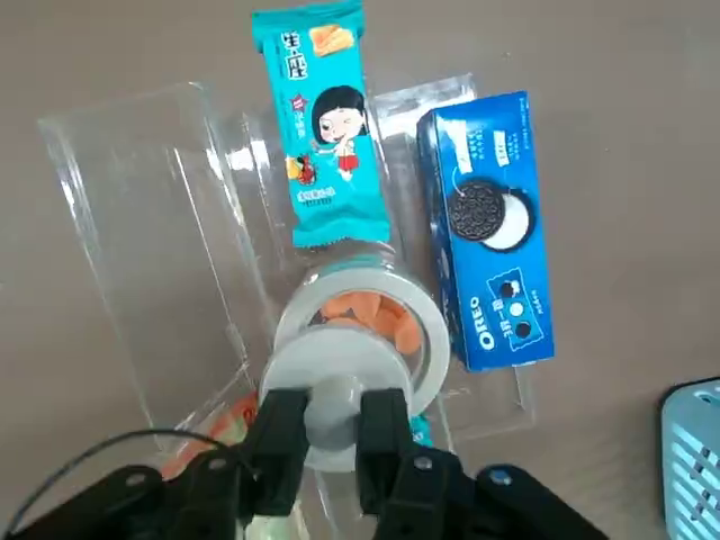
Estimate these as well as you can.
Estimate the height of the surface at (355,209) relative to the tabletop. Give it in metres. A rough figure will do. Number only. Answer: 0.12
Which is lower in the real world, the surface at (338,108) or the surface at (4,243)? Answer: surface at (4,243)
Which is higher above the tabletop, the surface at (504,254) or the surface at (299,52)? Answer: surface at (299,52)
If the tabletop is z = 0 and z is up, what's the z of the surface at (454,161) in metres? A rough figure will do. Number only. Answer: 0.08
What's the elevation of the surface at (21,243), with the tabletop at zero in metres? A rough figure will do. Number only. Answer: 0.00
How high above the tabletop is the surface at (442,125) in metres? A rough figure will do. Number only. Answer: 0.08
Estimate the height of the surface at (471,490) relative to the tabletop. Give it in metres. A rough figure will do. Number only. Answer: 0.27
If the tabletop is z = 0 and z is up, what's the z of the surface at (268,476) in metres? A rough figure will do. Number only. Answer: 0.26
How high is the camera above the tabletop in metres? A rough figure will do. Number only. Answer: 0.36
